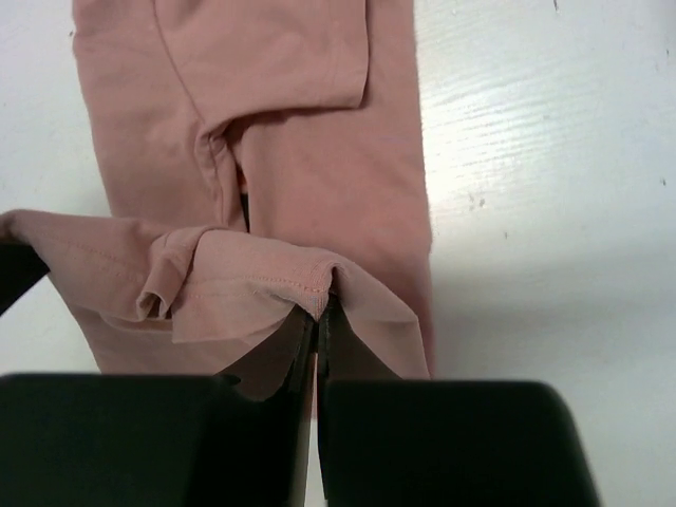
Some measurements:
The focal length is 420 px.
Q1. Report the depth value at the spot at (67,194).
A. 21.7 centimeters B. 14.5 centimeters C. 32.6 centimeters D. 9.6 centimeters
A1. C

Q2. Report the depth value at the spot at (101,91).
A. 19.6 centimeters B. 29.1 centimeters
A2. B

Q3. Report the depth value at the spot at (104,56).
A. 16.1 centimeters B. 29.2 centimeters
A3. B

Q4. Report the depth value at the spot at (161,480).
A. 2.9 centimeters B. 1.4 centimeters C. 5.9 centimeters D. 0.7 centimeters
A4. A

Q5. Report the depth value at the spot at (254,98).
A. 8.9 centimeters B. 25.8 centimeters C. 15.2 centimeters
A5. B

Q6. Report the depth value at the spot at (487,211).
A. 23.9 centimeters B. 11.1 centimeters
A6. A

